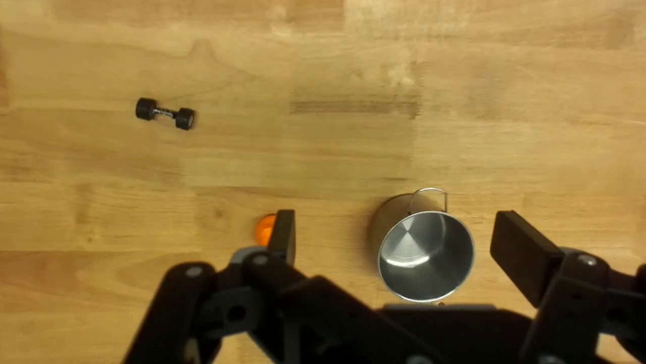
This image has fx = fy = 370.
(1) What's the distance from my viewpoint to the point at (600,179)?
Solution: It's about 416 mm away.
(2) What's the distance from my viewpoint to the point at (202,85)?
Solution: It's about 367 mm away.
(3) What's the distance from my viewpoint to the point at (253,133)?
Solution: It's about 382 mm away.
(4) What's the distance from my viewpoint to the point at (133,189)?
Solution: It's about 392 mm away.
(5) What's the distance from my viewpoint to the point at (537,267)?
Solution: It's about 128 mm away.
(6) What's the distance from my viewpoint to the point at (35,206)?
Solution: It's about 392 mm away.
